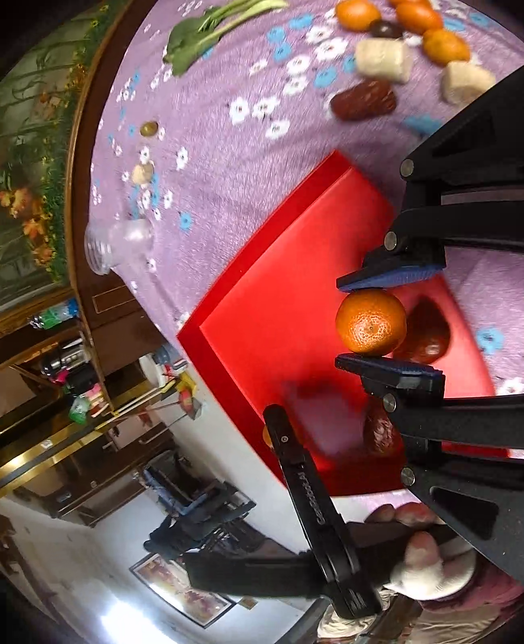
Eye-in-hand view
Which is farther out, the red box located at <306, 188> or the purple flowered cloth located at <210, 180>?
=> purple flowered cloth
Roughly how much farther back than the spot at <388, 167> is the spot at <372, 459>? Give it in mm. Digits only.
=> 82
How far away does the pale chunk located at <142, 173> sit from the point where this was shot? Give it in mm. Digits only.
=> 238
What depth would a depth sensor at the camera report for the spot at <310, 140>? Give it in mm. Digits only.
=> 141
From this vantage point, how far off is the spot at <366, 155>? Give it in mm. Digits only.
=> 124
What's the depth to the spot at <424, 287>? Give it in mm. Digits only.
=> 136
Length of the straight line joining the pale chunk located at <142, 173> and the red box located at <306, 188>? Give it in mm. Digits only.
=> 245
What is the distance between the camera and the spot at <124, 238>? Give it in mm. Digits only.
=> 262
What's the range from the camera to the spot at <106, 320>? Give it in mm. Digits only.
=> 1147
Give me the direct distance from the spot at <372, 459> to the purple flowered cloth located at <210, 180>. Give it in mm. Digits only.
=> 312
